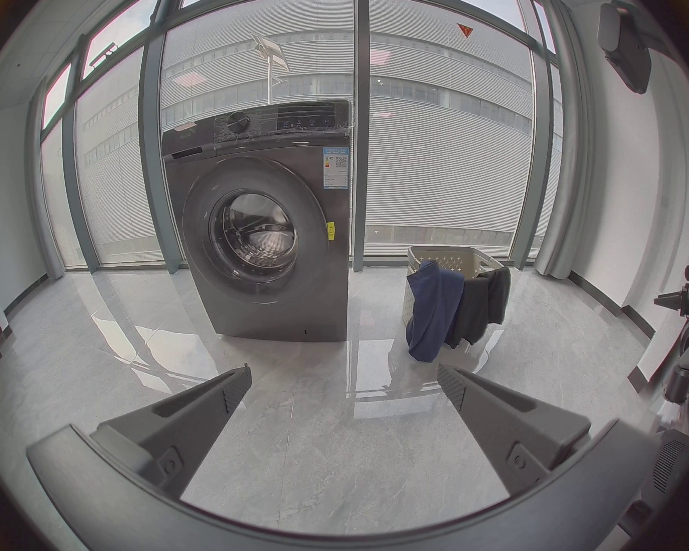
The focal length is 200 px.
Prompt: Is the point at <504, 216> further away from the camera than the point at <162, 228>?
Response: Yes

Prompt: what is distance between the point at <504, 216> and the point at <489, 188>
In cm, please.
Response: I'd say 31 centimetres.

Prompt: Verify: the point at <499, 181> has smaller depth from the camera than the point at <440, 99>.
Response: No

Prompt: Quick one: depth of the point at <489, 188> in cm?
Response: The depth is 125 centimetres.

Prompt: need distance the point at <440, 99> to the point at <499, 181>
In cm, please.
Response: Around 77 centimetres.

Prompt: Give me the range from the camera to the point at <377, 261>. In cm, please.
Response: It's 142 centimetres away.

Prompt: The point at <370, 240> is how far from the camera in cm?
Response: That's 143 centimetres.

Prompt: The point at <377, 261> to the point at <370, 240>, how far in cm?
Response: About 17 centimetres apart.

